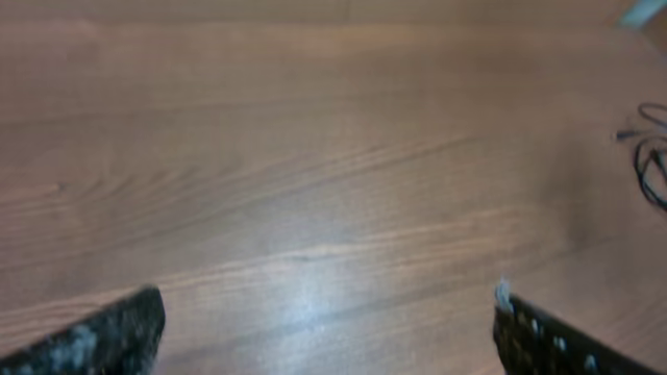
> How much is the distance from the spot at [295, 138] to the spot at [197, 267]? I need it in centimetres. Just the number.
20
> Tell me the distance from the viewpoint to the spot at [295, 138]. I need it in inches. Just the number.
17
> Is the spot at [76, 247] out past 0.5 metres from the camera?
no
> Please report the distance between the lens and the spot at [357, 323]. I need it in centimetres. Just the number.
35
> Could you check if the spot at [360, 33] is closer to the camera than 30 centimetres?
no
